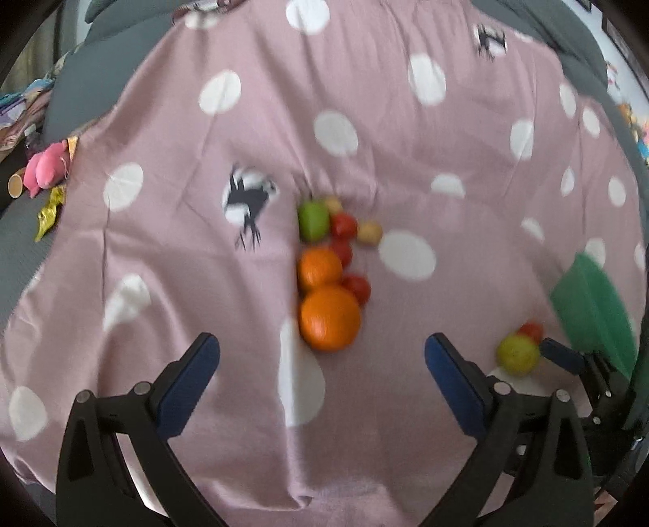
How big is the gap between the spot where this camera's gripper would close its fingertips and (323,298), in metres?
0.053

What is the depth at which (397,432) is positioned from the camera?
143mm

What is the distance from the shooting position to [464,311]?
0.223 m

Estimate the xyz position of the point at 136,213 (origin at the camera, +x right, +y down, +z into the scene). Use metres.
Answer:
(-0.238, -0.065, 0.244)

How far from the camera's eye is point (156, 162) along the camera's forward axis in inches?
10.24

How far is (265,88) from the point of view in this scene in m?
0.264

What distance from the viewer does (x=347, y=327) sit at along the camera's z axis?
6.84 inches

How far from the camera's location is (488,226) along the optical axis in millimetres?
298

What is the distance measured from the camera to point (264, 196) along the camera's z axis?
0.817 feet

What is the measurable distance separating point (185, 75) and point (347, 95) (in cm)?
25.0

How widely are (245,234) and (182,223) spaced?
3.19 inches

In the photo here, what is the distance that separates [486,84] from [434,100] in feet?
0.333

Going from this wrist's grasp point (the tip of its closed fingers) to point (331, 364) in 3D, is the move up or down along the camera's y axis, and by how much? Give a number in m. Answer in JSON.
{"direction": "down", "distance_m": 0.039}

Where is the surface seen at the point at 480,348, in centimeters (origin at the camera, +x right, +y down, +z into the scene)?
(14.8, 8.0, 19.5)

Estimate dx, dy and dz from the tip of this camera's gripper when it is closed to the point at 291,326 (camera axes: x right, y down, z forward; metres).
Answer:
(-0.026, 0.013, 0.057)

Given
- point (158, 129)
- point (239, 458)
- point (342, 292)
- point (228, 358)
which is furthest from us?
point (158, 129)

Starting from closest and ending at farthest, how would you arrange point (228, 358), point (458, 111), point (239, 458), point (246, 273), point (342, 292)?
point (239, 458)
point (228, 358)
point (342, 292)
point (246, 273)
point (458, 111)

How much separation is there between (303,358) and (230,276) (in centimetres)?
10.0

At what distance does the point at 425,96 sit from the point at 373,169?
14.6cm

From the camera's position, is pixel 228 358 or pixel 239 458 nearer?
pixel 239 458

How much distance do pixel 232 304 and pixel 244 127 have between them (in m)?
0.233

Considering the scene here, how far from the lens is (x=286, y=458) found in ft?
0.414

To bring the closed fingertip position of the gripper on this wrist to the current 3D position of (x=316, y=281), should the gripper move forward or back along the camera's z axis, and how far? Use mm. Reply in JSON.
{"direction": "forward", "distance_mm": 71}

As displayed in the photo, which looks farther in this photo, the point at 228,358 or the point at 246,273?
the point at 246,273

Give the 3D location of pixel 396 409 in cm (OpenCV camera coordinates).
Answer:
(5.2, 10.6, 15.5)

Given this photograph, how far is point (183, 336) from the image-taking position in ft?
0.553
